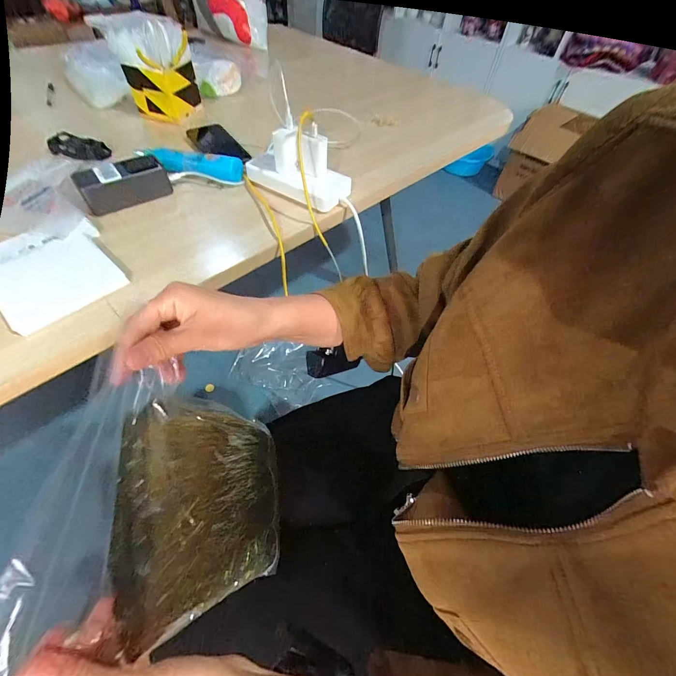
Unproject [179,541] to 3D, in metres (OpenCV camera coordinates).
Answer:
(-0.119, 0.153, 0.237)

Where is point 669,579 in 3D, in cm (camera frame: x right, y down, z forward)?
(15.9, 11.6, 15.2)

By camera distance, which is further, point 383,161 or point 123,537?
point 383,161

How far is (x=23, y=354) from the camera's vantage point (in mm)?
372

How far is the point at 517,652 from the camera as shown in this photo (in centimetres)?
16.2

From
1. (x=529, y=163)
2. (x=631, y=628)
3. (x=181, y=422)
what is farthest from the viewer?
(x=529, y=163)

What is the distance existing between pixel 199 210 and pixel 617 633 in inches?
26.36

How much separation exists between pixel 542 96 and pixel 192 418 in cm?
237.6

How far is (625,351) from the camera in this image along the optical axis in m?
0.182

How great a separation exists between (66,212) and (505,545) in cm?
65.5

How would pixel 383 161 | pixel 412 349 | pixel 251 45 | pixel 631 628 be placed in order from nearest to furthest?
pixel 631 628 → pixel 412 349 → pixel 383 161 → pixel 251 45

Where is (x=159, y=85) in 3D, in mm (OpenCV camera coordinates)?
(-391, -551, 692)

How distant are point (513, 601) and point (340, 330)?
24.7 centimetres

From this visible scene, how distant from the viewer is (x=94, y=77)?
75.0cm

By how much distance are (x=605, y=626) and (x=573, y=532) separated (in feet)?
0.160

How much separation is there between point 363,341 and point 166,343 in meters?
0.196

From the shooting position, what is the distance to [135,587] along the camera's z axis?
8.02 inches

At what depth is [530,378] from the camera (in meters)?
0.227

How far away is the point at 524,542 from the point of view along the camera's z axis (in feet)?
0.650

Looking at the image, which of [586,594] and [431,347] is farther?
[431,347]

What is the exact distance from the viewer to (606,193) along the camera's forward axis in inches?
7.60

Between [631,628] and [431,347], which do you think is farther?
[431,347]

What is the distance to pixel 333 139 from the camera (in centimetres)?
76.6
